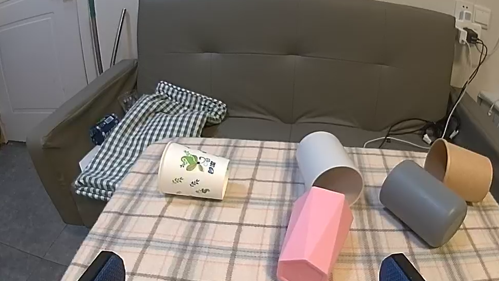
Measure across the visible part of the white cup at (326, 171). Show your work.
True size: about 6.7 cm
Endpoints: (304, 185), (349, 157)
Apparent size = sqrt((349 - 304)^2 + (185 - 157)^2) = 53 px
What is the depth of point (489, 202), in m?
0.406
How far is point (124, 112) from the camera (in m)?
1.088
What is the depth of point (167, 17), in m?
1.027
